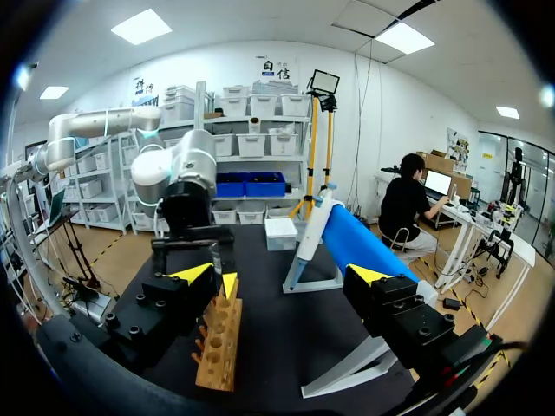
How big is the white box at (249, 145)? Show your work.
Physical span ≈ 24.8 cm
Endpoints: (238, 145), (264, 145)
Apparent span = 264 - 238 = 26 px
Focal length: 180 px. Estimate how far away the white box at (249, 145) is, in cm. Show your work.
Distance = focal length × physical span / apparent span = 180 × 24.8 / 26 = 171.7 cm
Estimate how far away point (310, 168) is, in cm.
182.2
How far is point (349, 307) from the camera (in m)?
0.376
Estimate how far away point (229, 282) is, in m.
0.217
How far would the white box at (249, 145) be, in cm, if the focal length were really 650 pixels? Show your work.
Distance = focal length × physical span / apparent span = 650 × 24.8 / 26 = 620.0 cm
